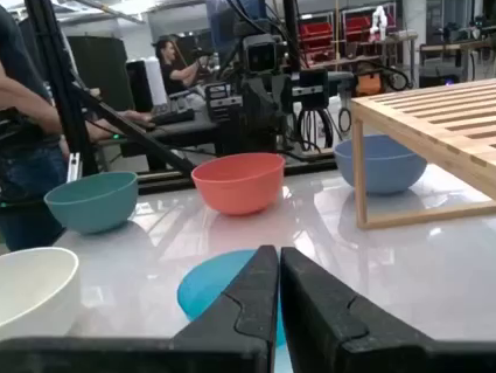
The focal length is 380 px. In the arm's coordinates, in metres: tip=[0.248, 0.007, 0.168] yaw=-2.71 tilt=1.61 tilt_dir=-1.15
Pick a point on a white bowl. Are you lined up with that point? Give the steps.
White bowl: pixel (9, 298)
Where the gripper would land, going straight down: below the image
Gap right in the image ≈ -0.289 m
Gap up in the image ≈ 0.251 m
Image right, in the arm's axes = (cos(yaw), sin(yaw)) = (cos(-2.71), sin(-2.71)) = (-0.908, -0.418)
Image up, in the arm's axes = (-sin(yaw), cos(yaw)) = (0.418, -0.908)
Move = gap right × image right + gap up × image up = -0.289 × (-0.908, -0.418) + 0.251 × (0.418, -0.908) = (0.367, -0.107) m
Target = tip + move = (0.248, 0.007) + (0.367, -0.107) = (0.615, -0.100) m
Length of the move = √(0.367² + (-0.107)²) = 0.382 m
Lined up (within 0.02 m)? 0.382 ≥ 0.02, so no
